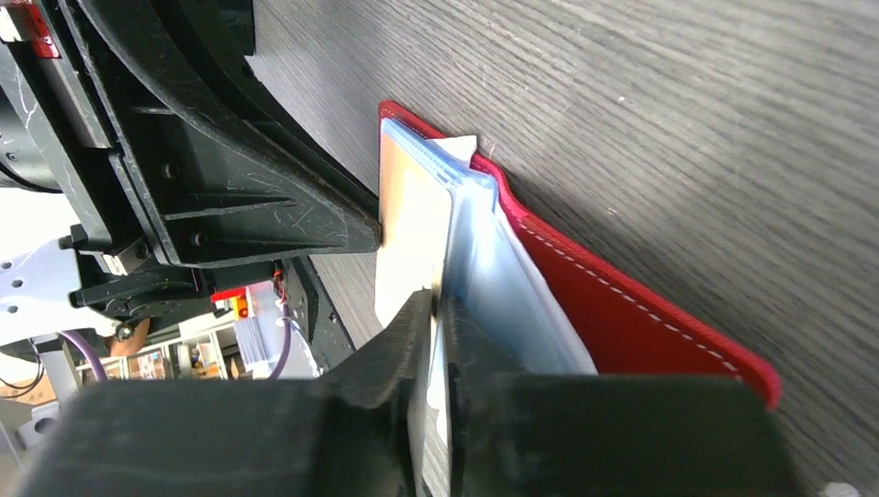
Considering the red cover at column 645, row 339 and the pale tan credit card at column 413, row 197, the one nearest the gripper tips turns out to be the pale tan credit card.
